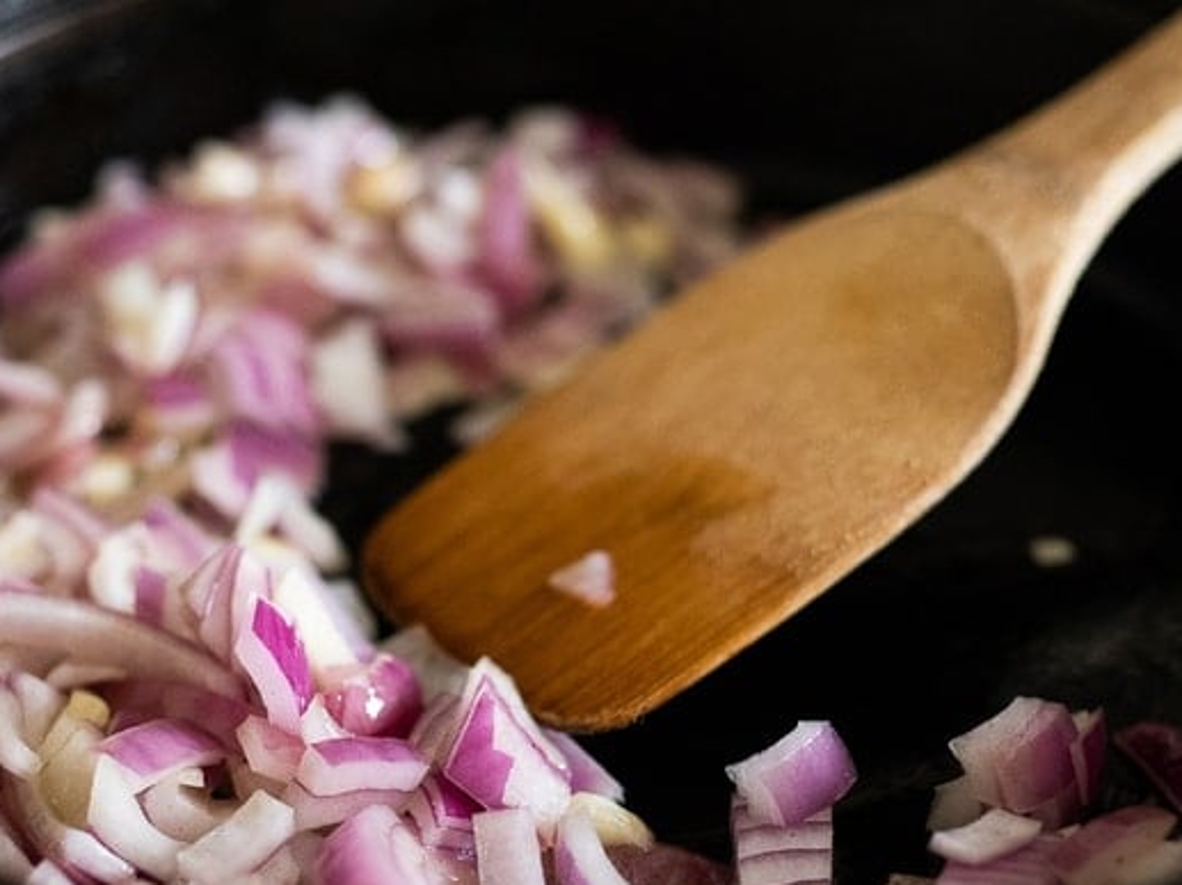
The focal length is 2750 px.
Q: the depth at the flat spatula head? Measure in cm. Just the number.
A: 30.7
Q: farther from camera: the spot at pixel 940,307 than the spot at pixel 501,243? Reply YES or NO.
A: NO
Q: Checking: how far is the white onion piece near 794,774 from my camera right now? Measure in cm. Just the number.
A: 28.4
Q: If you stretched a string from the white onion piece near 794,774 straight to the flat spatula head near 714,465, how long would it be? Measure in cm. Just the number.
A: 4.1
Q: What depth would a depth sensor at the camera report for the spot at pixel 334,30? Measure in cm. Just the number.
A: 36.7
